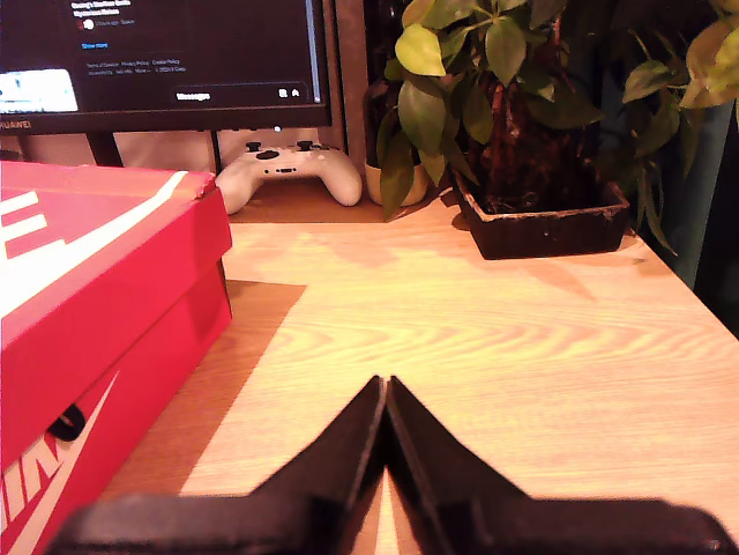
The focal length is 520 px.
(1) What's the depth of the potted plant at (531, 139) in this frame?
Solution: 472 millimeters
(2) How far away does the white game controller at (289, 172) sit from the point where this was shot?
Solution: 573 millimeters
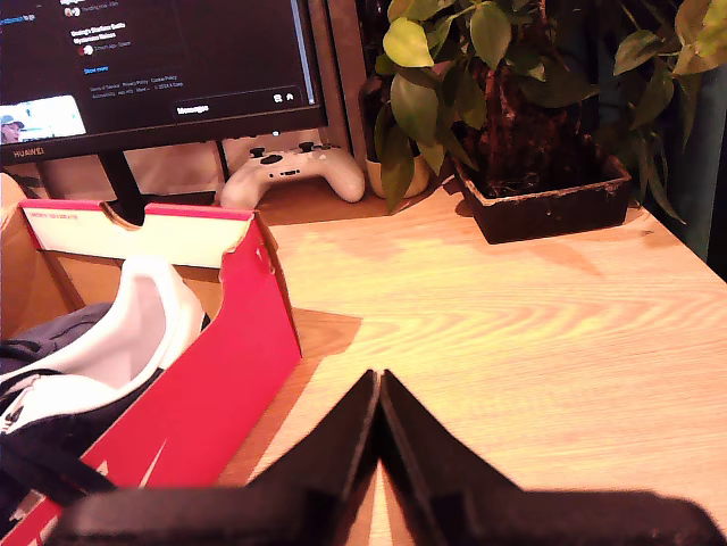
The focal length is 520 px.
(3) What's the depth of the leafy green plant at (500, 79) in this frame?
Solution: 431 millimeters
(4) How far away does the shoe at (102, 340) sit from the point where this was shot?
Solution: 279 millimeters
